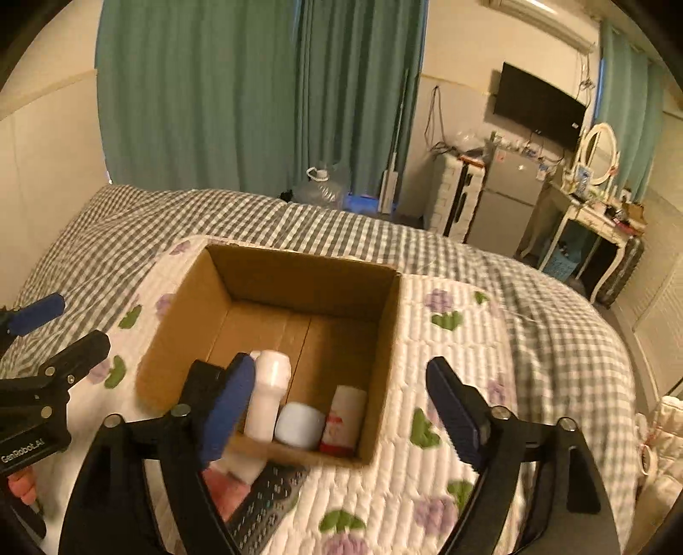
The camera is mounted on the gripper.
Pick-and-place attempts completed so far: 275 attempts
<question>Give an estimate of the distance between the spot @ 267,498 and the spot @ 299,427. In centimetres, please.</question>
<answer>8.7</answer>
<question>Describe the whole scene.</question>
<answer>An open cardboard box holding a few pale containers sits on a floral quilted cover on a bed with checkered bedding. Black gripper parts with blue pads reach in from the lower part of the view. Behind the bed are curtains, a suitcase, a small fridge, a wall-mounted screen and a white dressing table with a mirror.</answer>
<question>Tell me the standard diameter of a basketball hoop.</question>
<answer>A standard basketball hoop is 18 inches (about 46 cm) in diameter.</answer>
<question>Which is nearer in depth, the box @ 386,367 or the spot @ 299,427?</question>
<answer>box</answer>
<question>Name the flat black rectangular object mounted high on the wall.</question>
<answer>A television</answer>
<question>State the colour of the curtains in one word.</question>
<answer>Green</answer>
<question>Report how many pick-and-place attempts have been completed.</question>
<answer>275 attempts</answer>
